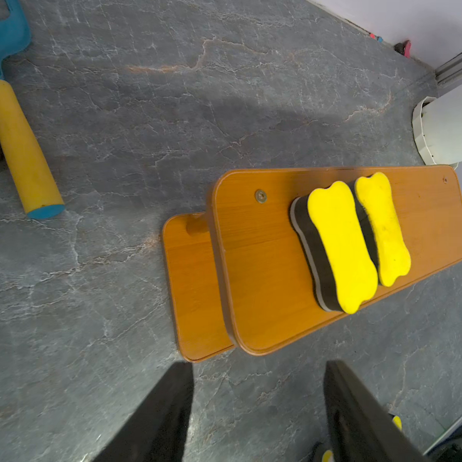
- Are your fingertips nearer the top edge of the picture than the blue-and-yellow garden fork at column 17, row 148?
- No.
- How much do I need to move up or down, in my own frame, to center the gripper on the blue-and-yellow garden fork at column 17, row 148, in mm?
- 51 mm up.
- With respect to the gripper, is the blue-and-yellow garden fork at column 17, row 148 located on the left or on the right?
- Left.
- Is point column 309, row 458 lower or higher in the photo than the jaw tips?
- Lower.
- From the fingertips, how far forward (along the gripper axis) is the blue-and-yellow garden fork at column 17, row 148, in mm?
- Approx. 136 mm.
